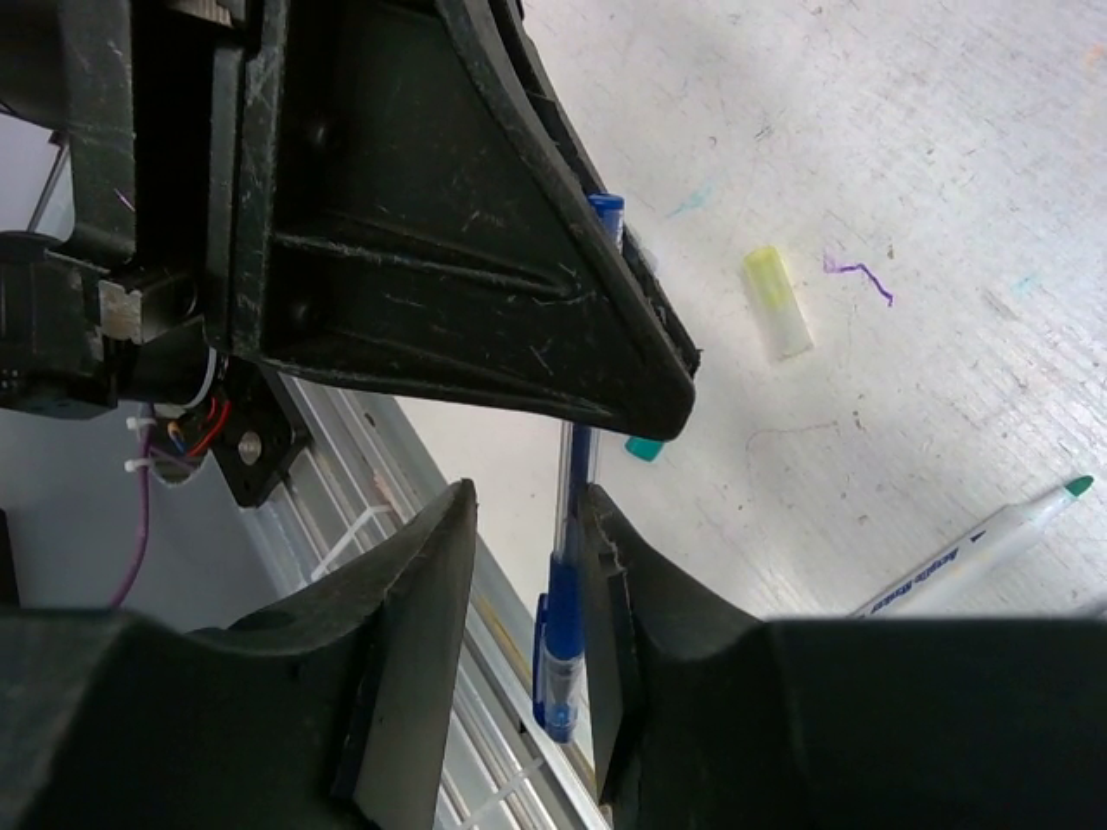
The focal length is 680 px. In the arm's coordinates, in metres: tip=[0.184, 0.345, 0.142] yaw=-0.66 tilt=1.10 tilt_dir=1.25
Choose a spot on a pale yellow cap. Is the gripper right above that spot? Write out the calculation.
Pale yellow cap: pixel (777, 300)
Going straight down, the gripper lands at: (719, 502)
Offset right in the image ~ 0.025 m
Offset up in the image ~ 0.072 m
Image right, in the arm's axes = (cos(yaw), sin(yaw)) = (cos(-0.66), sin(-0.66)) = (0.790, -0.613)
Image up, in the arm's axes = (-sin(yaw), cos(yaw)) = (0.613, 0.790)
Move = offset right * image right + offset up * image up = 0.025 * (0.790, -0.613) + 0.072 * (0.613, 0.790) = (0.064, 0.042) m
Goal = tip + move = (0.184, 0.345) + (0.064, 0.042) = (0.248, 0.387) m
Length of the move = sqrt(0.064**2 + 0.042**2) = 0.077 m
Lined up (within 0.02 m)? 0.077 >= 0.02, so no
